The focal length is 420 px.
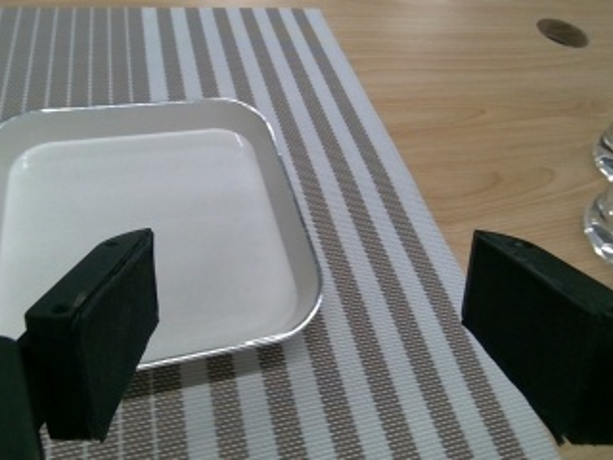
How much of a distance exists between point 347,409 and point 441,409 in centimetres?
4.2

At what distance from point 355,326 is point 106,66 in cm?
23.6

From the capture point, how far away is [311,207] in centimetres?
23.6

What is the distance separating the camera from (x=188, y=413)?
0.535 feet

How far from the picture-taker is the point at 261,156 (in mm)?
245

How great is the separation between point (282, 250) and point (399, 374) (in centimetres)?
8.1

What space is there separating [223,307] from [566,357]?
145mm

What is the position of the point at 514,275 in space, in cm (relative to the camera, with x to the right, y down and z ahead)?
(4.1, 0.9, 8.5)

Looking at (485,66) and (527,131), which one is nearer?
(527,131)

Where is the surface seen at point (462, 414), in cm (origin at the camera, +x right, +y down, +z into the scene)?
(6.7, 8.0, 18.5)

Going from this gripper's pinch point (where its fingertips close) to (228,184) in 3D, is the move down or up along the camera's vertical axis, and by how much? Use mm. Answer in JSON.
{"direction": "up", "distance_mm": 32}

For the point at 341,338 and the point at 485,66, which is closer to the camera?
the point at 341,338

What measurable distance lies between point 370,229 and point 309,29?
200 millimetres

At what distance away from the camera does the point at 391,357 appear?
19.4 cm

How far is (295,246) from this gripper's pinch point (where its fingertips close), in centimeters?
9.9

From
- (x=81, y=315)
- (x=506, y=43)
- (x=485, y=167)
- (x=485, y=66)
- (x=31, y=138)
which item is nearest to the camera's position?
(x=81, y=315)

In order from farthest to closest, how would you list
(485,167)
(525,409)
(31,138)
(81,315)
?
(485,167), (31,138), (525,409), (81,315)

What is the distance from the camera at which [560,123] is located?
0.326 metres

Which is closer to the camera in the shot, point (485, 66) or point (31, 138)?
point (31, 138)

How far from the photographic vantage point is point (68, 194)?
0.209 meters

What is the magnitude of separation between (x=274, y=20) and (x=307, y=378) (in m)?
0.288

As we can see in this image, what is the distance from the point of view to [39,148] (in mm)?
219

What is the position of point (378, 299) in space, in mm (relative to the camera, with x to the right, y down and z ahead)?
(35, 35, 210)

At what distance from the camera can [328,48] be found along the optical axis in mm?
331

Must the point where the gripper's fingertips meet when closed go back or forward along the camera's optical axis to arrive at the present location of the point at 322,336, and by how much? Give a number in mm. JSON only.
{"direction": "forward", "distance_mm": 80}

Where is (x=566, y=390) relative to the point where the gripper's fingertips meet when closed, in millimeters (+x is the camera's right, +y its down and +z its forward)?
(42, 21, -40)

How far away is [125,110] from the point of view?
0.752ft
